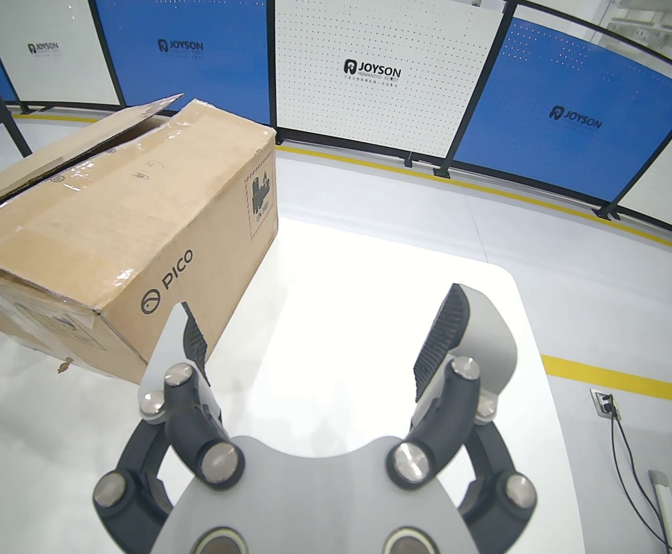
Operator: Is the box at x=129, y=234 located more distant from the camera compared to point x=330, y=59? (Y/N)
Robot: N
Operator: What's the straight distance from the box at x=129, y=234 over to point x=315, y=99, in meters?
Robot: About 2.356 m, straight-line.
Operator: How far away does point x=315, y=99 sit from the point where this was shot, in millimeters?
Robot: Somewhere near 2072 mm.
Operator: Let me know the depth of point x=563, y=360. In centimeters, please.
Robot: 112.1 cm from the camera.
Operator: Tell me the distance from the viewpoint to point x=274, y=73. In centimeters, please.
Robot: It's about 197.1 cm away.
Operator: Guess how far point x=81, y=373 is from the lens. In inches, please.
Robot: Its depth is about 10.1 in.
